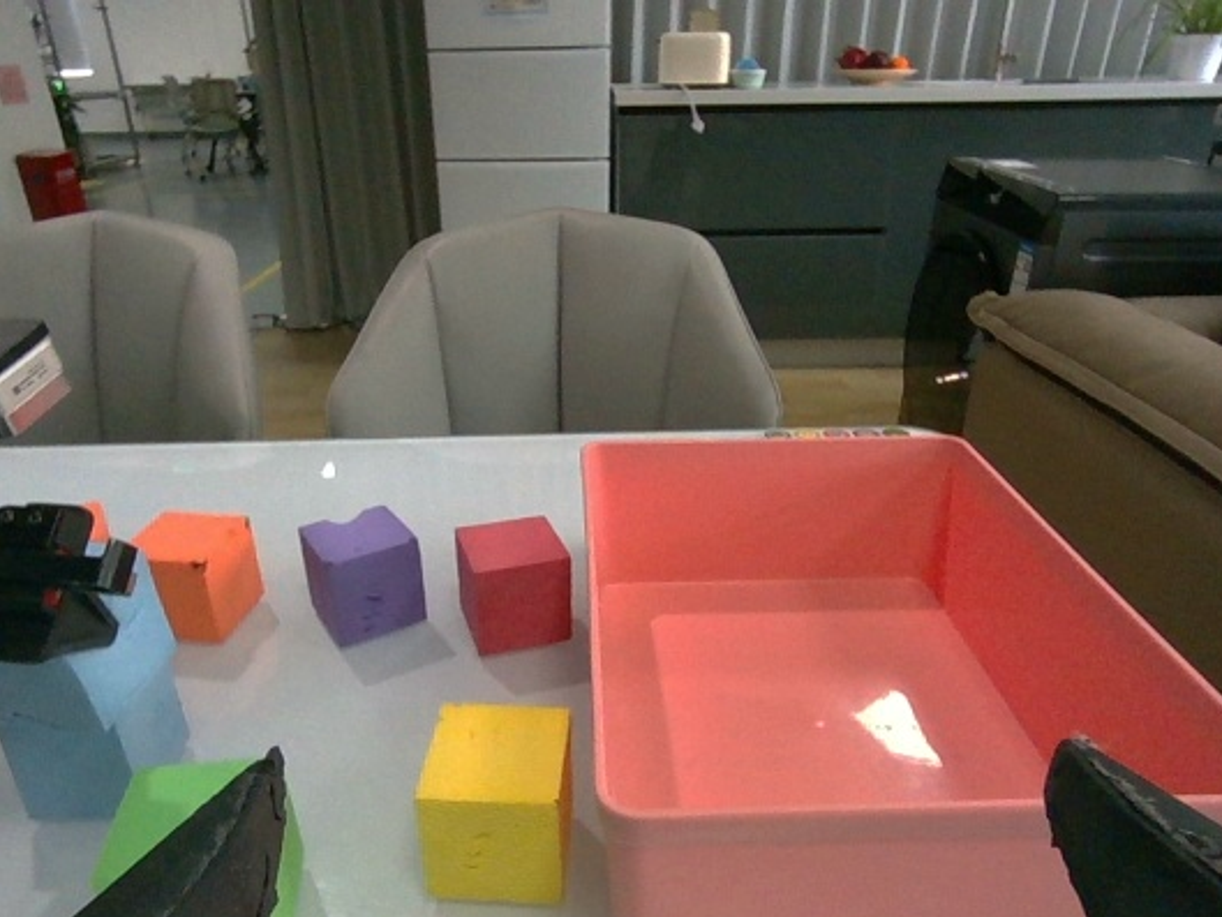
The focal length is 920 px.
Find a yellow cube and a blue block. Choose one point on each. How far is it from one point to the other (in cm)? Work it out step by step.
Yellow cube: pixel (493, 798), depth ≈ 37.8 cm
Blue block: pixel (82, 691), depth ≈ 41.2 cm
Difference in the image plane ≈ 19.2 cm
Depth difference = 41.2 - 37.8 = 3.4 cm
Total distance = √(difference in the image plane² + depth difference²) = √(19.2² + 3.4²) = 19.5 cm
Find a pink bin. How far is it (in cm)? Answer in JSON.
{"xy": [853, 647], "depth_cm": 56.5}
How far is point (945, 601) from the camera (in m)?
0.595
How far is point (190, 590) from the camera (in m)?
0.568
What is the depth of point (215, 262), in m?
1.003
